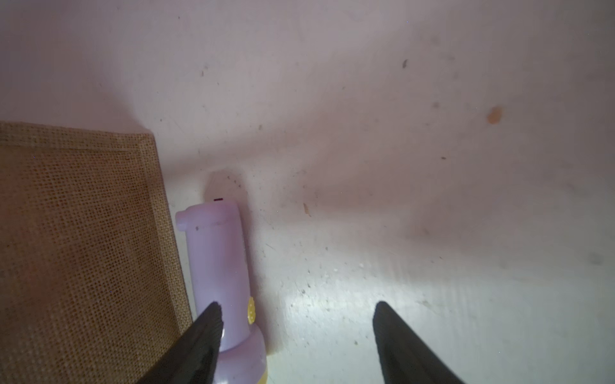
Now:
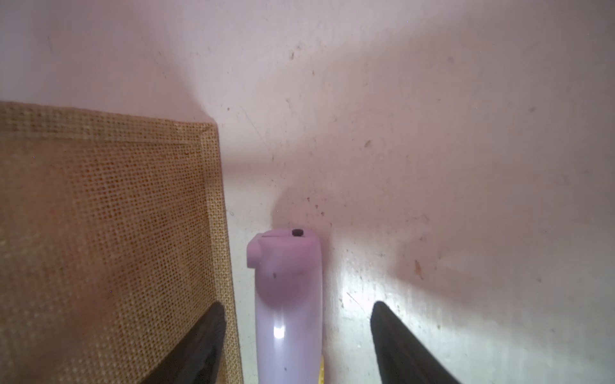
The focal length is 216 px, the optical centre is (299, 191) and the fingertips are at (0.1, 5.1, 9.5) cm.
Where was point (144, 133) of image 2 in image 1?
[86, 142]
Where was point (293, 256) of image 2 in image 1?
[211, 212]
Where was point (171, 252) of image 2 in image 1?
[117, 238]
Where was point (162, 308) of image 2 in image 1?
[110, 284]
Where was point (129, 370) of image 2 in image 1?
[81, 333]
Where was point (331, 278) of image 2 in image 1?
[253, 236]
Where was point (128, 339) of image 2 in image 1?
[79, 306]
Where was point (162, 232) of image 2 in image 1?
[107, 221]
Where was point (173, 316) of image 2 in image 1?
[122, 291]
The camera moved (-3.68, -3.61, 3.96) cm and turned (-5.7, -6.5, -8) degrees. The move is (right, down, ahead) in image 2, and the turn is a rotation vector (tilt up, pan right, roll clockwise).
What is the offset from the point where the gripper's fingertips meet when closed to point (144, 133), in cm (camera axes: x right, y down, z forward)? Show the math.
In image 1: (86, 142)
Lens distortion: small
With the camera's turn undone = (86, 142) rotated by (5.7, 6.5, 8) degrees = (133, 99)
Disparity in y = 99 - 133 = -34 px
Pixels from centre = 99 - 191 = -92 px
Depth = (focal length * move down - pixels from centre * move ahead) / disparity = (216 * (-3.61) - (-92) * 3.96) / (-34) = (-779.76 - (-364.32)) / (-34) = -415.44 / (-34) = 12.2 cm
Right of the camera ~ -8.8 cm
Down from the camera ~ -3.1 cm
Offset = (right, down, depth) - fingertips = (-8.8, -3.1, 12.2) - (0.1, 5.1, 9.5) = (-8.9, -8.2, 2.7) cm
Would closing now pinch that exact spot? no
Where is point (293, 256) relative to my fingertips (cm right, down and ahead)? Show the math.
In image 1: (211, 212)
Lens distortion: small
With the camera's turn undone = (211, 212) rotated by (5.7, 6.5, 8) degrees = (238, 180)
Disparity in y = 180 - 256 = -76 px
Pixels from centre = 180 - 191 = -11 px
Depth = (focal length * move down - pixels from centre * move ahead) / disparity = (216 * (-3.61) - (-11) * 3.96) / (-76) = (-779.76 - (-43.56)) / (-76) = -736.2 / (-76) = 9.7 cm
Right of the camera ~ -0.3 cm
Down from the camera ~ 2.7 cm
Offset = (right, down, depth) - fingertips = (-0.3, 2.7, 9.7) - (0.1, 5.1, 9.5) = (-0.4, -2.4, 0.2) cm
Would closing now pinch that exact spot? no
